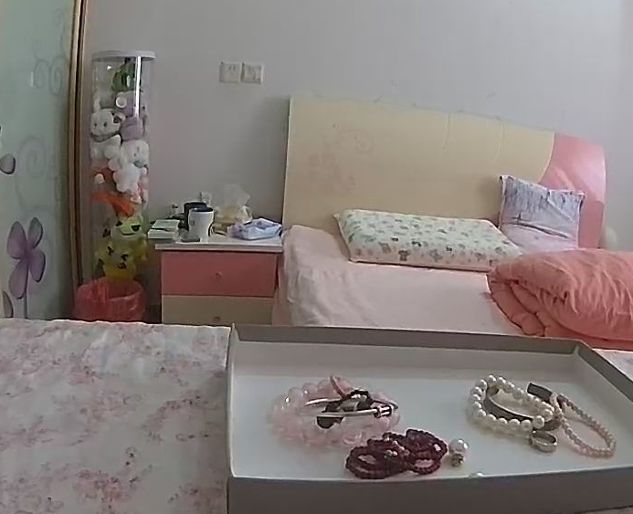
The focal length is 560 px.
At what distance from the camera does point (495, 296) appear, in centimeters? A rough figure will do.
171 centimeters

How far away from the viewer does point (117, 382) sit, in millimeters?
405 millimeters

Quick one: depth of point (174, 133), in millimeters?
2278 millimeters

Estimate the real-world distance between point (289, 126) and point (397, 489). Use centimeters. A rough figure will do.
211 centimeters

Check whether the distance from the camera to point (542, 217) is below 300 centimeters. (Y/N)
Y

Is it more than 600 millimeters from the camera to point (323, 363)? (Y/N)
N

